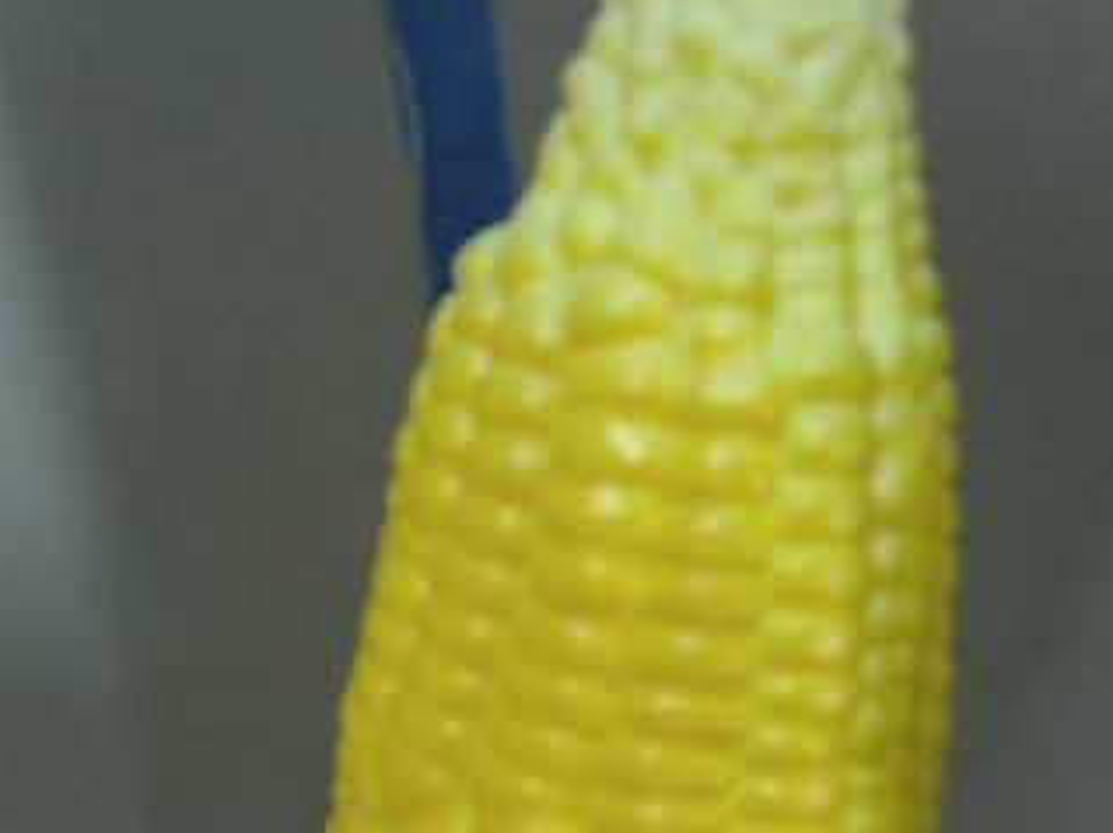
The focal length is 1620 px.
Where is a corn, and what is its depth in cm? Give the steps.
Position in the image: (642, 736)
Endpoints: (381, 543), (945, 606)
Size in the image = √((945 − 381)² + (606 − 543)²) = 568 px
Physical size ≈ 4.0 cm
Distance = focal length × physical size ÷ size in the image = 1620 × 4.0 ÷ 568 = 11.4 cm
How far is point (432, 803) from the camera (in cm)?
11.4
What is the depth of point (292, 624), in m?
0.18
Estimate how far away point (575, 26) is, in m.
0.17
